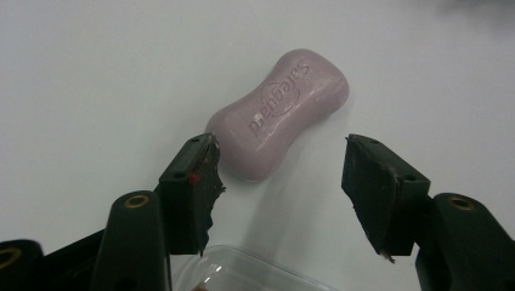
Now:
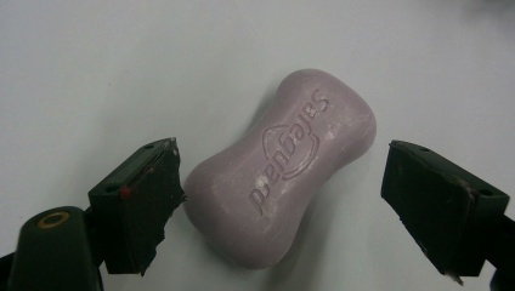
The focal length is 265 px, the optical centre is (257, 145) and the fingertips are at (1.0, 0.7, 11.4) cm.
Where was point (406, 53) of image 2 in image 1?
[385, 41]
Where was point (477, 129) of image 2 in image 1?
[439, 98]
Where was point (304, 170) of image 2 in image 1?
[288, 111]
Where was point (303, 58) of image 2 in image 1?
[301, 42]
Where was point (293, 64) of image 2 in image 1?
[291, 46]
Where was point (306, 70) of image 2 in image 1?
[298, 49]
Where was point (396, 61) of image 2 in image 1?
[376, 46]
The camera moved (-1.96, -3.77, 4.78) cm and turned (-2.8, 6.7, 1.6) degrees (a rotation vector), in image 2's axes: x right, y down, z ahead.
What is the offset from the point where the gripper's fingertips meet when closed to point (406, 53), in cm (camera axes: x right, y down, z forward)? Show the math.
Match in image 1: (385, 41)
Lens distortion: small
Without the rotation = (385, 41) rotated by (2.8, -6.7, -1.6) degrees = (348, 28)
Shift in x = 348 - 406 = -58 px
Pixels from centre = 348 - 257 = 91 px
Depth = (focal length * move right - pixels from centre * move ahead) / shift = (265 * (-1.96) - 91 * 4.78) / (-58) = (-519.4 - 434.98) / (-58) = -954.38 / (-58) = 16.5 cm
Right of the camera = (x - centre x) * depth / focal length = (406 - 257) * 16.5 / 265 = 9.3 cm
Down from the camera = (y - centre y) * depth / focal length = (53 - 145) * 16.5 / 265 = -5.7 cm
From the fingertips = (right, down, depth) - fingertips = (9.3, -5.7, 16.5) - (1.0, 0.7, 11.4) = (8.3, -6.4, 5.1) cm
Between the fingers? no
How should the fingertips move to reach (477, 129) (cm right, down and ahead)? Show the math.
Match in image 1: (439, 98)
Lens distortion: small
Without the rotation = (439, 98) rotated by (2.8, -6.7, -1.6) degrees = (397, 84)
Shift in x = 397 - 477 = -80 px
Pixels from centre = 397 - 257 = 140 px
Depth = (focal length * move right - pixels from centre * move ahead) / shift = (265 * (-1.96) - 140 * 4.78) / (-80) = (-519.4 - 669.2) / (-80) = -1188.6 / (-80) = 14.9 cm
Right of the camera ≈ 12.6 cm
Down from the camera ≈ -1.0 cm
From the fingertips = (right, down, depth) - fingertips = (12.6, -1.0, 14.9) - (1.0, 0.7, 11.4) = (11.6, -1.7, 3.5) cm
Between the fingers? no
